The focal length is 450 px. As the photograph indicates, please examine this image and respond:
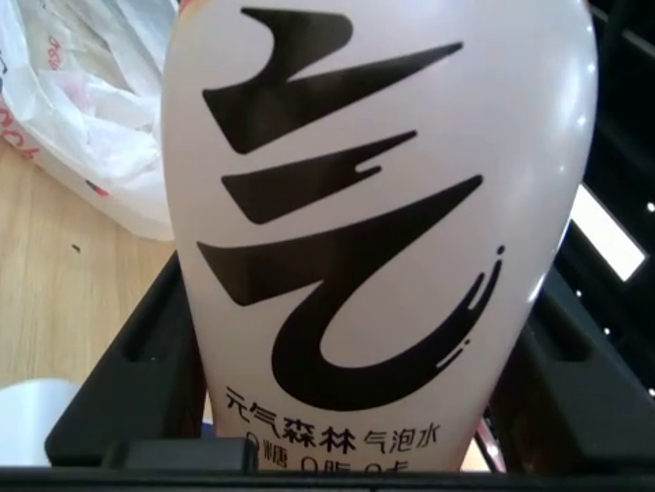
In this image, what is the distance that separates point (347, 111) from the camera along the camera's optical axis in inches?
2.21

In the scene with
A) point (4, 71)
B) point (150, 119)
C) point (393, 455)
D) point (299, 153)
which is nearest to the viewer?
point (299, 153)

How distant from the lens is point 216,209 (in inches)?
2.53

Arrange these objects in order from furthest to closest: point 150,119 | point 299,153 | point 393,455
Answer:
1. point 150,119
2. point 393,455
3. point 299,153

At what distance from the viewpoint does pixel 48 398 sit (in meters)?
0.115

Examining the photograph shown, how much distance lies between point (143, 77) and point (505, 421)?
473mm

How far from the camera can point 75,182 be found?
10.17 inches

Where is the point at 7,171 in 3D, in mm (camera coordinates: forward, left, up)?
(234, 175, 41)

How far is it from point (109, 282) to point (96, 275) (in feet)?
0.046

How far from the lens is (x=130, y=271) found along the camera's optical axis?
31.9cm

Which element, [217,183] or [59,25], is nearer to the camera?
[217,183]

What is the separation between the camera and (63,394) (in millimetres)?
119

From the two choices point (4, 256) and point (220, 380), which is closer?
point (220, 380)

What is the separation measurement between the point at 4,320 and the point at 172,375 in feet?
0.545

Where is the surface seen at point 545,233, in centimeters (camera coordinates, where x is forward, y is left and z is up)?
(6.8, -3.3, 0.2)

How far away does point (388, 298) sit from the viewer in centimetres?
6.6

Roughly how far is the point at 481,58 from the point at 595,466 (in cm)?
5.8

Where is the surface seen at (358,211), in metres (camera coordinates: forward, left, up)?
(0.060, -0.004, 0.005)

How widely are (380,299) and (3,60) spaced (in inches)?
8.96

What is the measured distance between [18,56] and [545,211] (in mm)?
240

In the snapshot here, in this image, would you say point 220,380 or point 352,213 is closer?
point 352,213

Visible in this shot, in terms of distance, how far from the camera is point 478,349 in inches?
2.92

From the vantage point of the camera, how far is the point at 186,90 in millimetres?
61
